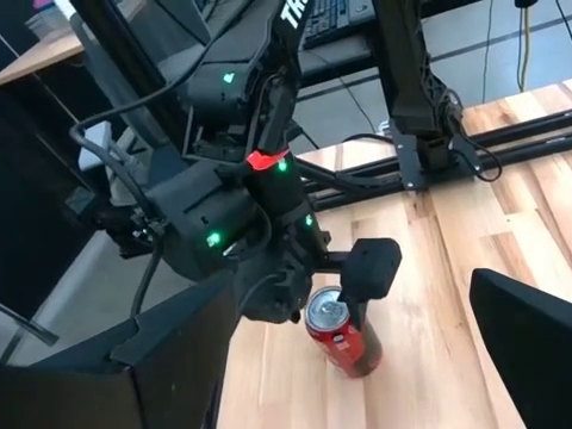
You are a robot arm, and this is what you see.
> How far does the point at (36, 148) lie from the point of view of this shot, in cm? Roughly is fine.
I'd estimate 251 centimeters.
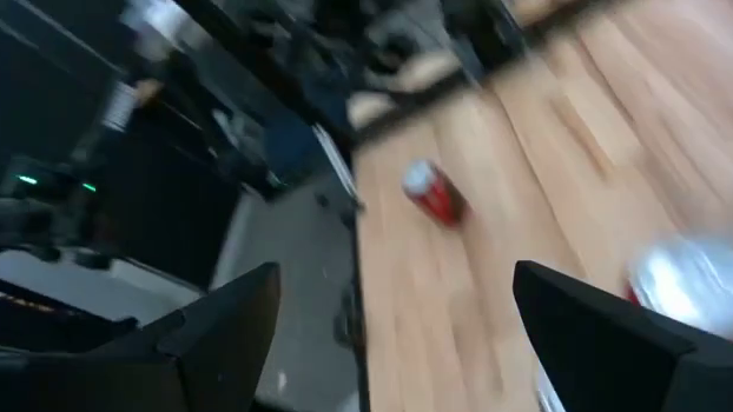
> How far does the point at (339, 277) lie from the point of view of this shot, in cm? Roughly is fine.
I'd estimate 188 centimeters.
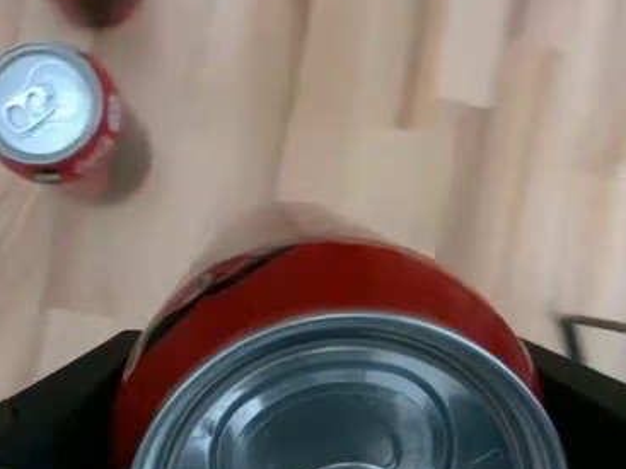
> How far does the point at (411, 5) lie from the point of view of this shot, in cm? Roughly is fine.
I'd estimate 39 centimeters.
